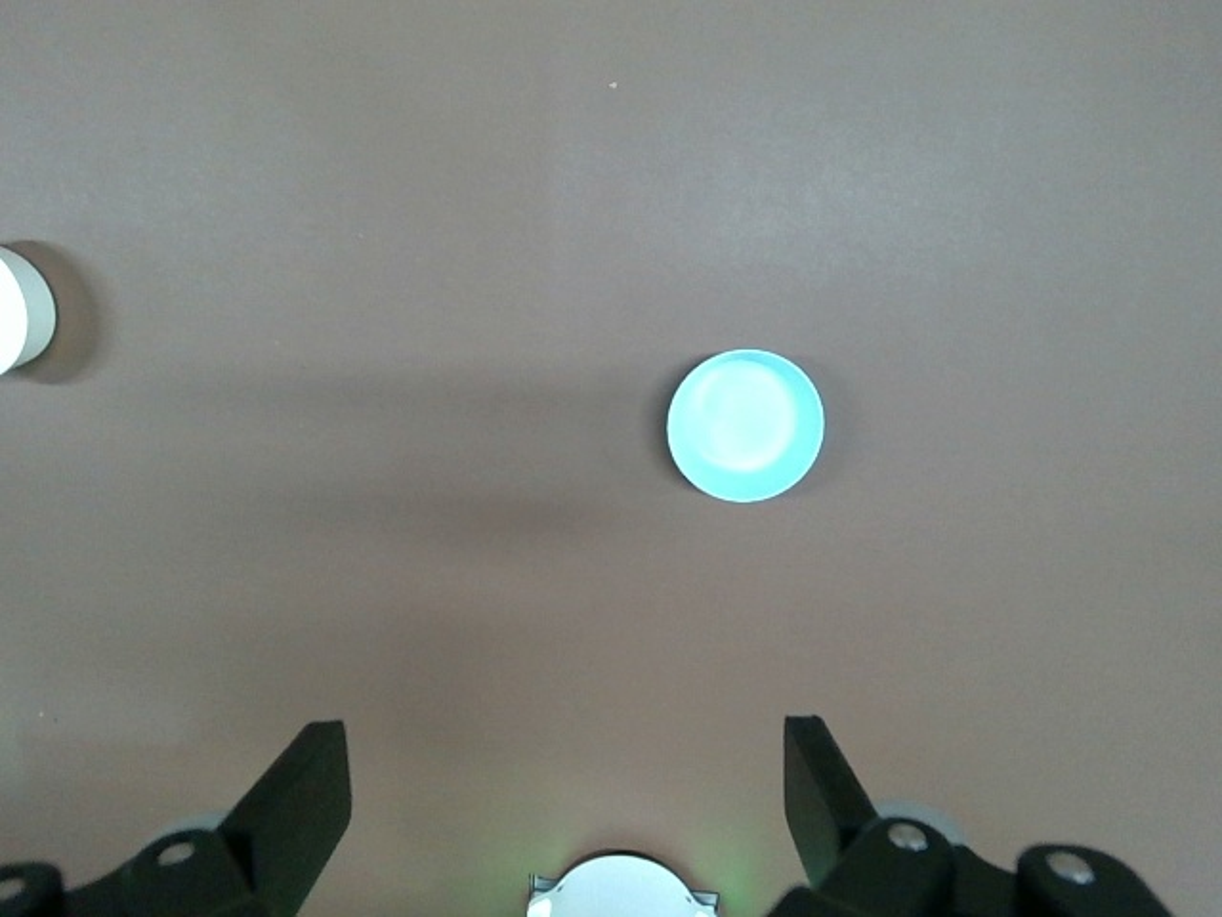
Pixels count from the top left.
Is the blue bowl small enough across to fit a 0.05 meters opening?
A) No
B) Yes
A)
